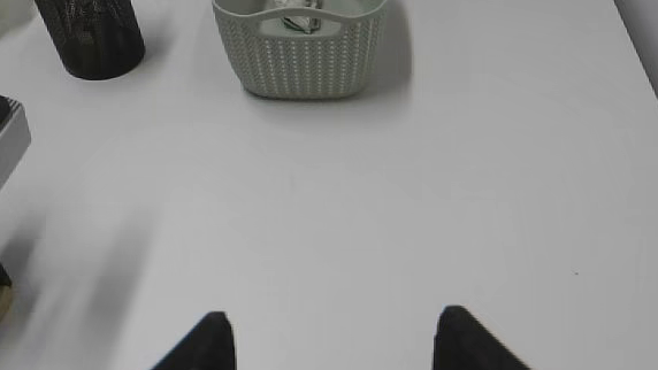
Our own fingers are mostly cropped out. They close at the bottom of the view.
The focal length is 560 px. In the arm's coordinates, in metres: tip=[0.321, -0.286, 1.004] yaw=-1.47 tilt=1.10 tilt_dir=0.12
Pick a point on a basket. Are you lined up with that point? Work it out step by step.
Basket: pixel (280, 62)
Spot straight below the gripper: below the picture
Offset right in the picture ≈ -0.047 m
Offset up in the picture ≈ 0.350 m
Picture right, in the arm's axes = (cos(yaw), sin(yaw)) = (cos(-1.47), sin(-1.47)) = (0.101, -0.995)
Picture up, in the arm's axes = (-sin(yaw), cos(yaw)) = (0.995, 0.101)
Move = offset right · picture right + offset up · picture up = -0.047 · (0.101, -0.995) + 0.350 · (0.995, 0.101) = (0.344, 0.082) m
New position = tip + move = (0.321, -0.286) + (0.344, 0.082) = (0.665, -0.204) m
Distance to move = √(0.344² + 0.082²) = 0.354 m
Lined up (within 0.02 m)? 0.354 ≥ 0.02, so no
